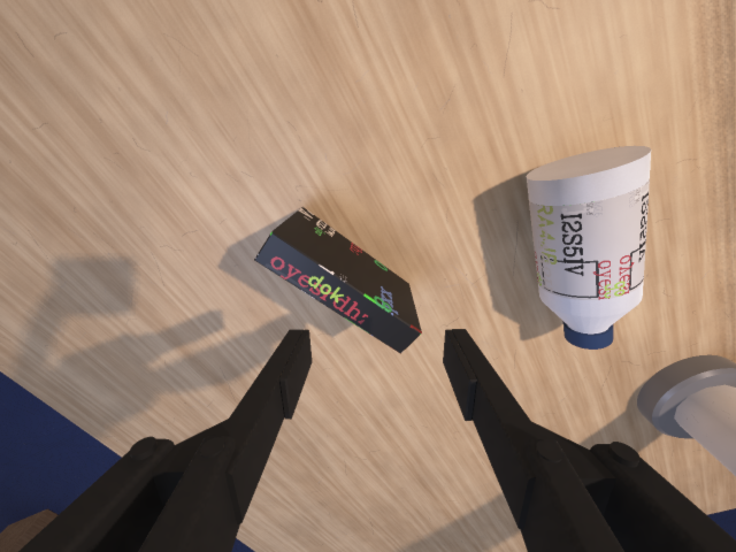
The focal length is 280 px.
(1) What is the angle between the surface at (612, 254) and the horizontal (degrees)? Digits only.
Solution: 7
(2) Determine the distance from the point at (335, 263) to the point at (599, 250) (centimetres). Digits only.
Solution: 15.2
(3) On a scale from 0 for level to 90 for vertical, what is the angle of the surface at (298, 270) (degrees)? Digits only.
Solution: 0
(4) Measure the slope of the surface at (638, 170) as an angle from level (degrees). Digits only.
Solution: 21
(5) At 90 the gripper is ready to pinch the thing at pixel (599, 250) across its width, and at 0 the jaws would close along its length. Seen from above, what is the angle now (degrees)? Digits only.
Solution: 72
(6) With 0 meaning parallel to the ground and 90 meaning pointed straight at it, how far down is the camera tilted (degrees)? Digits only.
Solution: 66
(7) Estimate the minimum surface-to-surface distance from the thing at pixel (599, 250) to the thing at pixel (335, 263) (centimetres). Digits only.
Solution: 9.0
